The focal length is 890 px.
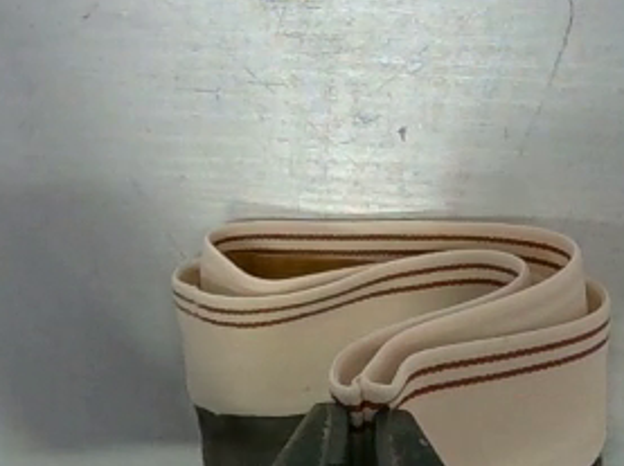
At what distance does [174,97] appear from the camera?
201 millimetres

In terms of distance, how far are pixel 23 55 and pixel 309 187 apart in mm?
72

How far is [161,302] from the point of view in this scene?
0.220 m

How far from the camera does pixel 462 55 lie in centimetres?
18.1

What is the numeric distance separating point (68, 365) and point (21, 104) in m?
0.068

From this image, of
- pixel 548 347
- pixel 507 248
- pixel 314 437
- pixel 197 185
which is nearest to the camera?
pixel 314 437

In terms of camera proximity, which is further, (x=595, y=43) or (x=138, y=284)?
(x=138, y=284)

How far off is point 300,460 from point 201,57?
109 mm

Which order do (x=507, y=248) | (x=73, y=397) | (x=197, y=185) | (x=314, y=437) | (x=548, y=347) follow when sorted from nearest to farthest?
(x=314, y=437)
(x=548, y=347)
(x=507, y=248)
(x=197, y=185)
(x=73, y=397)

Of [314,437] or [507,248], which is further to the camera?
[507,248]

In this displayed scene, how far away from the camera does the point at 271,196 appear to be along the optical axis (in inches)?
7.97

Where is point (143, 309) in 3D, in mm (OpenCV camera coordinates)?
(-42, 19, 222)

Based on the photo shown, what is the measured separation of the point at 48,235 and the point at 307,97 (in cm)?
7.6

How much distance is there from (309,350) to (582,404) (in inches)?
2.28

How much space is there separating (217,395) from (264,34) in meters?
0.078

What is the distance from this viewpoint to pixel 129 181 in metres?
0.211

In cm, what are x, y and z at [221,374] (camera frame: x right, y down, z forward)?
(-2.0, 3.1, 19.4)

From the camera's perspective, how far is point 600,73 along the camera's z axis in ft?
0.571

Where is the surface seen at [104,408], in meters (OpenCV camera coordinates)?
(-0.055, 0.047, 0.236)

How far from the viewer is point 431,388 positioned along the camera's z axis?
15.2cm

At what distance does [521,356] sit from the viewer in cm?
15.7

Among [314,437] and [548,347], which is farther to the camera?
[548,347]

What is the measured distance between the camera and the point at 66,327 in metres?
0.230
